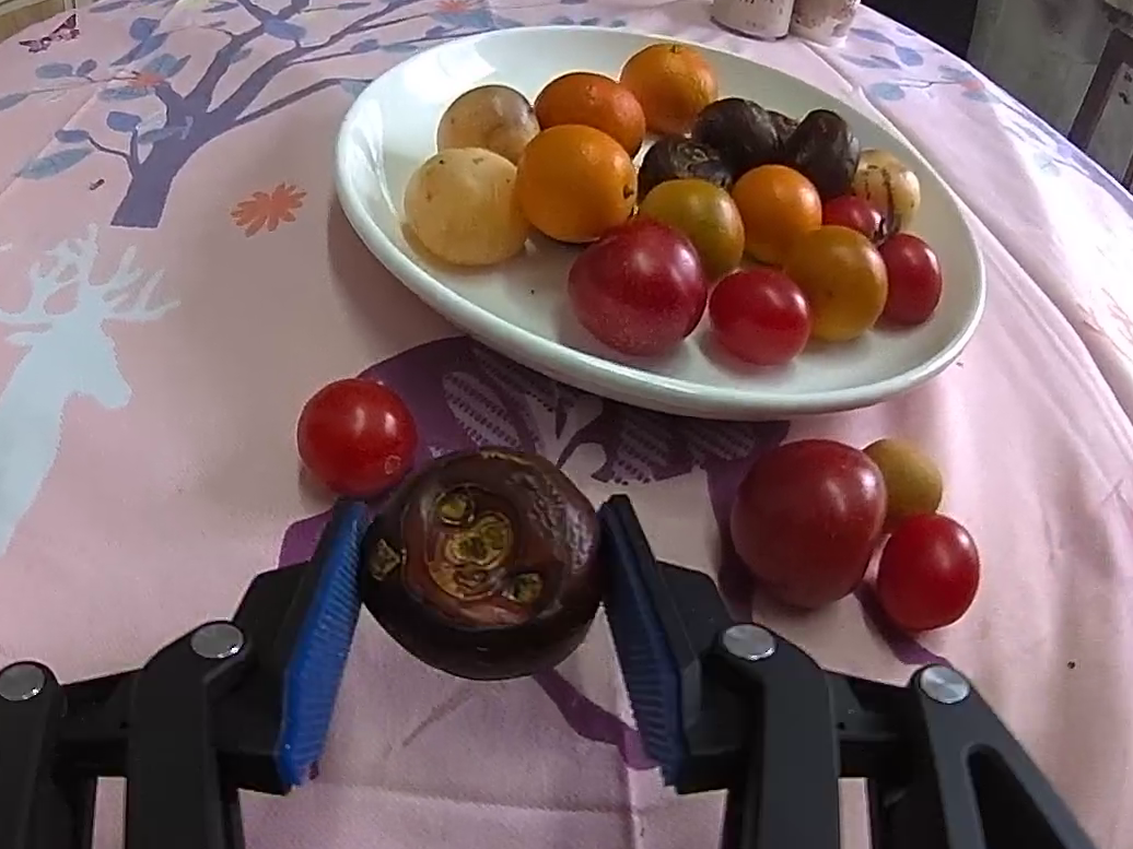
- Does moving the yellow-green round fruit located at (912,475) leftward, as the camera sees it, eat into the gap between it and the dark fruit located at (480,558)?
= yes
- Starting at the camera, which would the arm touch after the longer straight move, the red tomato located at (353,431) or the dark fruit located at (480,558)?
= the red tomato
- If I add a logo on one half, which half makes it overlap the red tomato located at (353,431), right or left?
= left
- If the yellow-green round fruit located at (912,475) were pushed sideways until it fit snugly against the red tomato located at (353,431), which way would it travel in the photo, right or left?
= left
